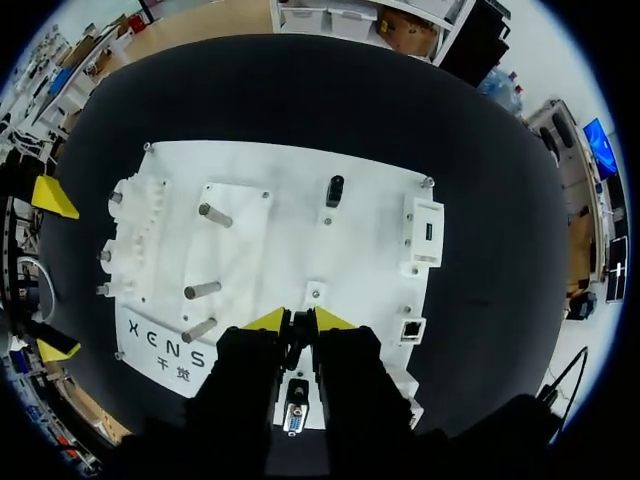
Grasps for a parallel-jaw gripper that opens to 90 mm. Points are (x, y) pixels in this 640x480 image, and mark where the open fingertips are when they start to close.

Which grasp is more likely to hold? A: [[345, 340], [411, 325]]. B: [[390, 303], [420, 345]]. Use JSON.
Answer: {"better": "B", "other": "finger_hits_object"}

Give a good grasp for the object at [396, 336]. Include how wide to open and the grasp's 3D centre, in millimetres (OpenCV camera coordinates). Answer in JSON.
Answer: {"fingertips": [[380, 326], [426, 327]], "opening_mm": 44, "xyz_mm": [77, 75, 146]}

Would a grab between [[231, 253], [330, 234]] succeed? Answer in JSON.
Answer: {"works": false, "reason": "slips"}

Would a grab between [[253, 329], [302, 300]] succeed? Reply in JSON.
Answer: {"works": false, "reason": "misses"}

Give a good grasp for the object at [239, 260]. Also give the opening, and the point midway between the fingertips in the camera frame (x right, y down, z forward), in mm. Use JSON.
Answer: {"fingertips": [[187, 235], [284, 206]], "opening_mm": 76, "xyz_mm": [-53, -9, 142]}

